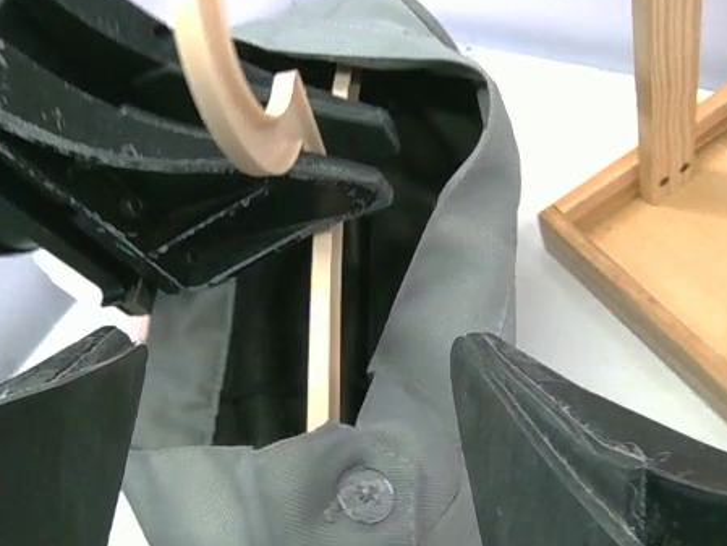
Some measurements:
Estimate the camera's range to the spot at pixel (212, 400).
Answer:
Approximately 29.4 cm.
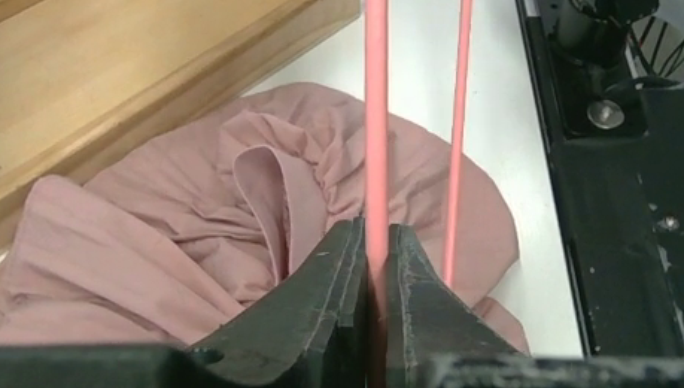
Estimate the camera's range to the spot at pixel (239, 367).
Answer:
Approximately 6.8 cm.
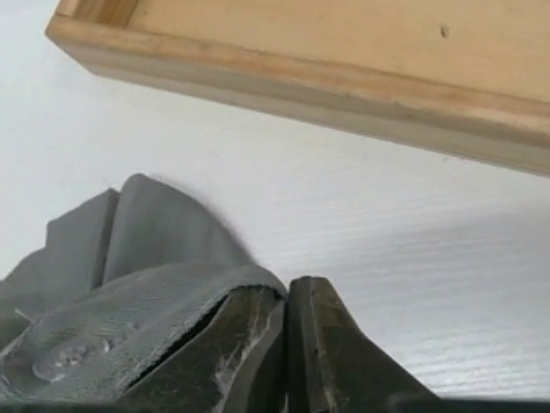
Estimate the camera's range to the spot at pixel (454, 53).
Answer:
Approximately 39.4 cm.
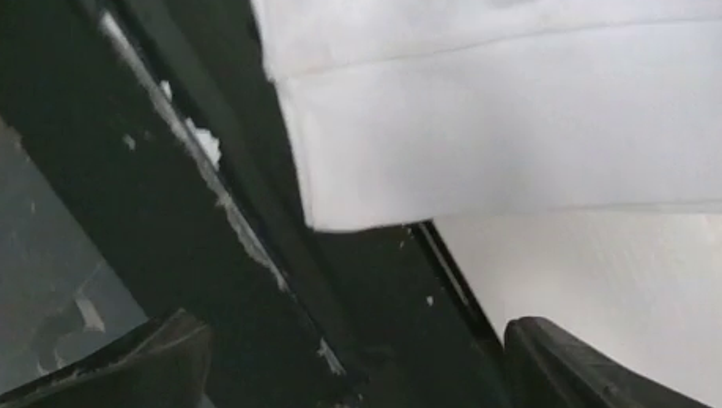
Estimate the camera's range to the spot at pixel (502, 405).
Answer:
Approximately 30.4 cm.
